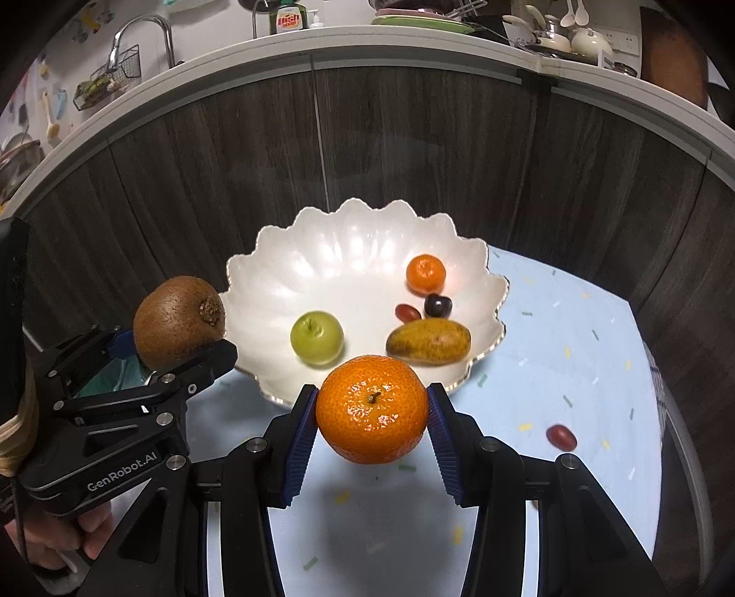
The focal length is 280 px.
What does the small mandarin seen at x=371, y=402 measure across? 4.3 centimetres.
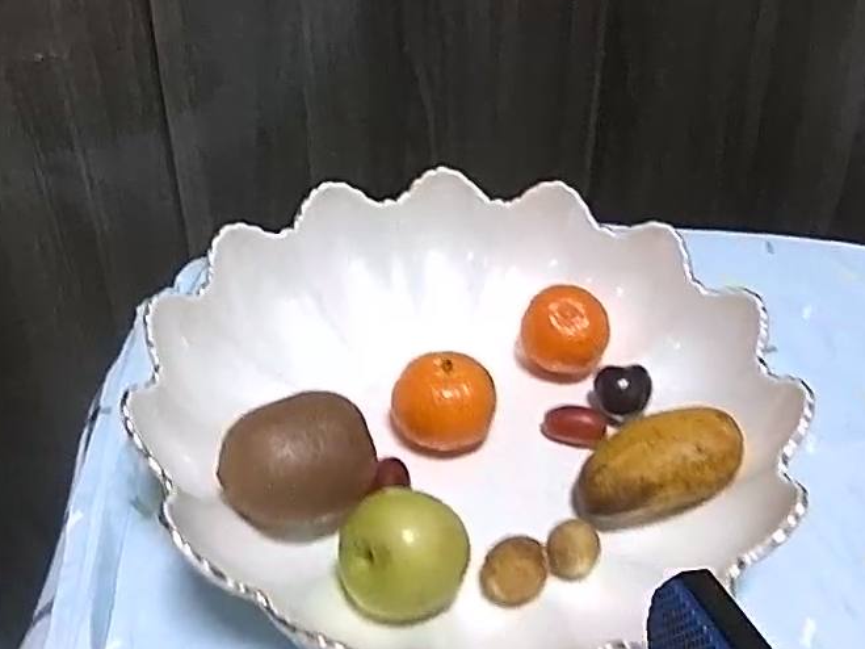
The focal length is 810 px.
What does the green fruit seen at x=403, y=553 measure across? 4.8 centimetres.
